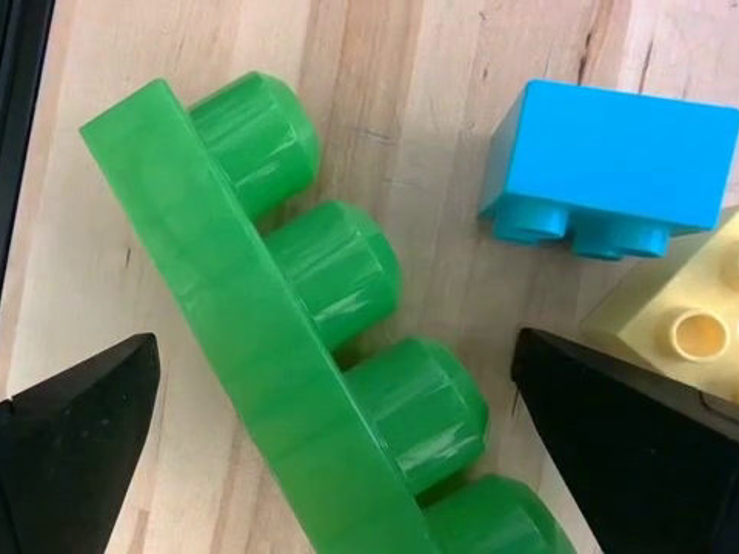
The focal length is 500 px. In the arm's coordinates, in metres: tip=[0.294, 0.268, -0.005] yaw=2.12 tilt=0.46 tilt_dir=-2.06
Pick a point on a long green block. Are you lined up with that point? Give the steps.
Long green block: at (307, 354)
Where the gripper would land: (353, 360)
Gap right in the picture: about -0.003 m
Gap up in the picture: about 0.005 m
Picture right, in the arm's axes = (cos(yaw), sin(yaw)) = (cos(2.12), sin(2.12)) = (-0.522, 0.853)
Picture up, in the arm's axes = (-sin(yaw), cos(yaw)) = (-0.853, -0.522)
Move = gap right * picture right + gap up * picture up = -0.003 * (-0.522, 0.853) + 0.005 * (-0.853, -0.522) = (-0.003, -0.005) m
Goal = tip + move = (0.294, 0.268) + (-0.003, -0.005) = (0.291, 0.263) m
Length of the move = sqrt((-0.003)^2 + (-0.005)^2) = 0.006 m
Lined up (within 0.02 m)? 0.006 < 0.02, so yes
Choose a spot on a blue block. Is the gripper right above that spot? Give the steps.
Blue block: at (607, 171)
Where the gripper would land: (353, 360)
Gap right in the picture: about 0.042 m
Gap up in the picture: about 0.033 m
Picture right, in the arm's axes = (cos(yaw), sin(yaw)) = (cos(2.12), sin(2.12)) = (-0.522, 0.853)
Picture up, in the arm's axes = (-sin(yaw), cos(yaw)) = (-0.853, -0.522)
Move = gap right * picture right + gap up * picture up = 0.042 * (-0.522, 0.853) + 0.033 * (-0.853, -0.522) = (-0.050, 0.019) m
Goal = tip + move = (0.294, 0.268) + (-0.050, 0.019) = (0.244, 0.287) m
Length of the move = sqrt((-0.050)^2 + 0.019^2) = 0.053 m
Lined up (within 0.02 m)? 0.053 >= 0.02, so no
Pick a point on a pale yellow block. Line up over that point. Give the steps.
Pale yellow block: at (707, 310)
Where the gripper would land: (353, 360)
Gap right in the picture: about 0.060 m
Gap up in the picture: about 0.012 m
Picture right, in the arm's axes = (cos(yaw), sin(yaw)) = (cos(2.12), sin(2.12)) = (-0.522, 0.853)
Picture up, in the arm's axes = (-sin(yaw), cos(yaw)) = (-0.853, -0.522)
Move = gap right * picture right + gap up * picture up = 0.060 * (-0.522, 0.853) + 0.012 * (-0.853, -0.522) = (-0.042, 0.045) m
Goal = tip + move = (0.294, 0.268) + (-0.042, 0.045) = (0.252, 0.313) m
Length of the move = sqrt((-0.042)^2 + 0.045^2) = 0.062 m
Lined up to begin with (within 0.02 m)? 0.062 >= 0.02, so no
